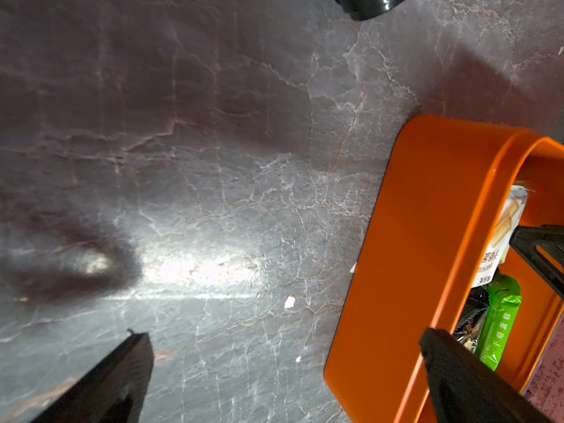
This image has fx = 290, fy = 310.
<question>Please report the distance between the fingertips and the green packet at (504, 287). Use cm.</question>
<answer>23.2 cm</answer>
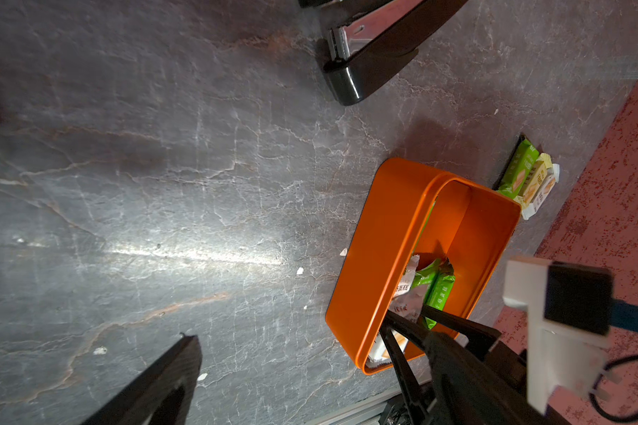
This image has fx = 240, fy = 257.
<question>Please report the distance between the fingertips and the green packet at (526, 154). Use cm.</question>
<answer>39.5 cm</answer>
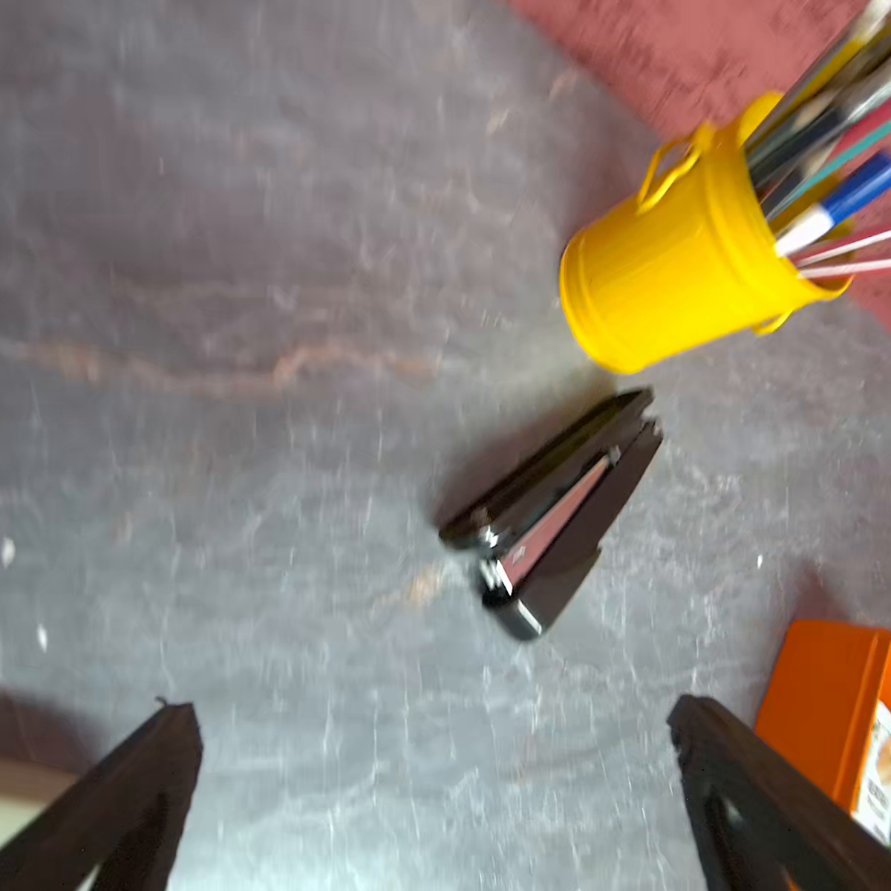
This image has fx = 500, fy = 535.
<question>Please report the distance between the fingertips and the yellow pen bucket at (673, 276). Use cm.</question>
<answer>23.2 cm</answer>
